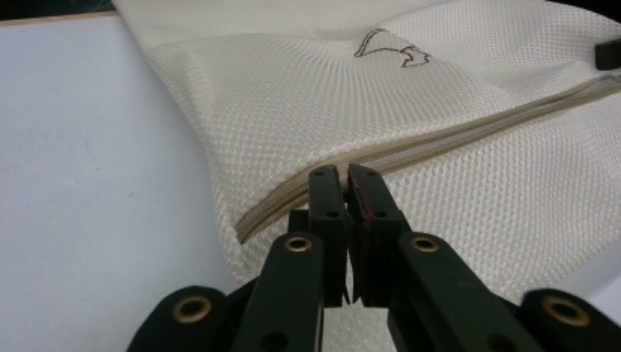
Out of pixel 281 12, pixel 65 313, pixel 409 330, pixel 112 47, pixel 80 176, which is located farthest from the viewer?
pixel 281 12

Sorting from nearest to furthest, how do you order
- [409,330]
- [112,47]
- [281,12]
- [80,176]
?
[409,330], [80,176], [112,47], [281,12]

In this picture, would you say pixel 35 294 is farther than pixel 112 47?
No

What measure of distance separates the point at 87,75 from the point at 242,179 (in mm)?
199

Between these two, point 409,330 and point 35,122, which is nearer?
point 409,330

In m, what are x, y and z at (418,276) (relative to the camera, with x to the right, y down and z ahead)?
(0.021, 0.019, 0.063)

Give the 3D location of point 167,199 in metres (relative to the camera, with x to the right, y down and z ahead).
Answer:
(-0.085, 0.014, 0.195)

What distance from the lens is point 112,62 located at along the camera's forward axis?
26.8 centimetres

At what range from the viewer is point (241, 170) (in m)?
0.150

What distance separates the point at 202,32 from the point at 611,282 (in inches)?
14.79

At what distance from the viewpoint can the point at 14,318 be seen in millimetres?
145

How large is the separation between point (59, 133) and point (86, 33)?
128 millimetres

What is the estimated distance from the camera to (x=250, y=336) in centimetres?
5.0

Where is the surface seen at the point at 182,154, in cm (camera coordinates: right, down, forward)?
(-8.5, -1.4, 21.7)

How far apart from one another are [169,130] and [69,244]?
9.4cm

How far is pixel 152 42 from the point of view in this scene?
0.282 m

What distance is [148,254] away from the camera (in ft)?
0.564

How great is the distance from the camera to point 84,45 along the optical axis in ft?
0.913

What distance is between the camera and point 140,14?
314 mm

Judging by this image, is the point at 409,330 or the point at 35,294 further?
the point at 35,294

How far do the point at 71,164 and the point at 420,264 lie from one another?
0.219 m

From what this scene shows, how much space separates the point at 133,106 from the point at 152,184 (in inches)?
3.07

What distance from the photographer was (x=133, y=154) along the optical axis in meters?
0.212
